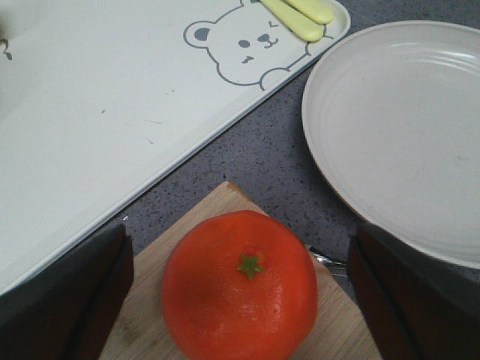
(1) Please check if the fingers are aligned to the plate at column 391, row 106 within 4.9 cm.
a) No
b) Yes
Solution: a) No
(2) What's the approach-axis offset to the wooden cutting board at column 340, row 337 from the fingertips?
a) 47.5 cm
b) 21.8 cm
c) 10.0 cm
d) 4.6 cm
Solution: d) 4.6 cm
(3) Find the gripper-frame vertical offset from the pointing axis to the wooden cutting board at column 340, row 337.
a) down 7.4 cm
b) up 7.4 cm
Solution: a) down 7.4 cm
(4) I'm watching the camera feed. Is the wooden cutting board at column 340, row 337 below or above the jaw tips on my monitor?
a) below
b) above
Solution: a) below
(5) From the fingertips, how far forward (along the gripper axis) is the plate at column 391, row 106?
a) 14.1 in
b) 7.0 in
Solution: b) 7.0 in
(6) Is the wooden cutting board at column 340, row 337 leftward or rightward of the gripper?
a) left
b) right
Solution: b) right
